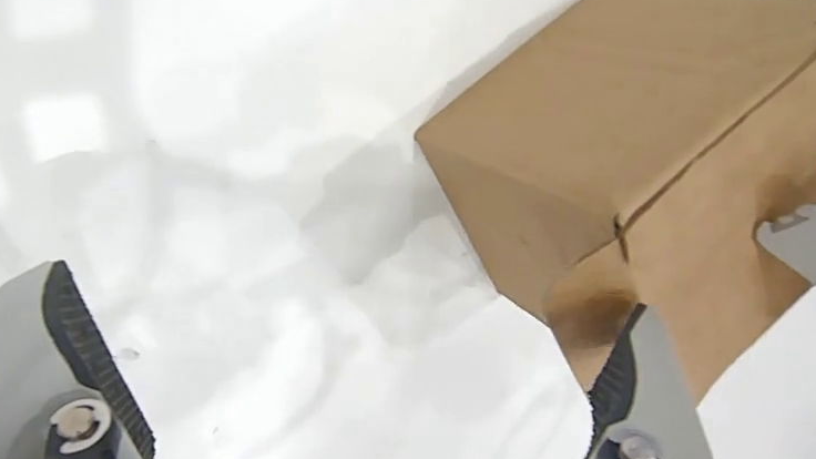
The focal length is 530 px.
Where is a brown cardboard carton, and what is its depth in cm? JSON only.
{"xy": [610, 167], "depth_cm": 11.3}
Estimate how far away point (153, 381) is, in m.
0.166
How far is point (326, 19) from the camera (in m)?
0.138
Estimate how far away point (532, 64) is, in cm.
15.5
